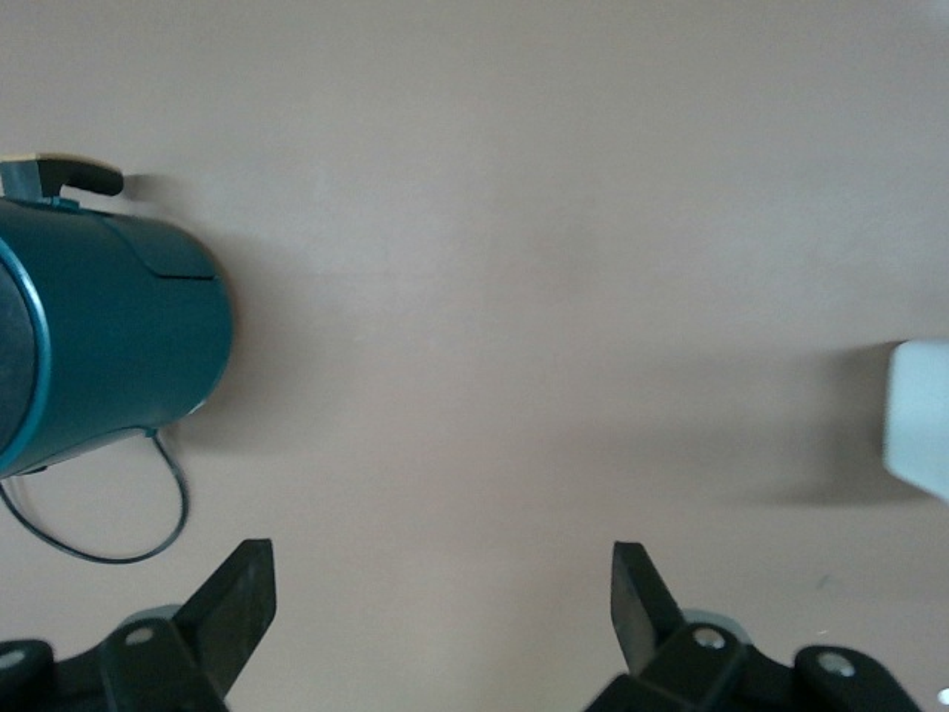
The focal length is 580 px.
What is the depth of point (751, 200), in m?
0.579
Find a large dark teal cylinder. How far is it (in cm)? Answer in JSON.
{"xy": [116, 310], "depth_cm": 44.9}
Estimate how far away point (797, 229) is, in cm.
58.0
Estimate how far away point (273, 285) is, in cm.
62.1
